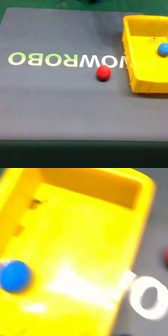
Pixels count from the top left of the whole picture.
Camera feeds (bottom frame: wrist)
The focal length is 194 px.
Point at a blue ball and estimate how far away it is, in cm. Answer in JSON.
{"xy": [13, 276], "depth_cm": 19.8}
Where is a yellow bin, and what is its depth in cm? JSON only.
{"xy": [143, 204], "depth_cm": 20.3}
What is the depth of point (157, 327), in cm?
20.3
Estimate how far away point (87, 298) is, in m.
0.21
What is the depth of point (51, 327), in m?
0.20
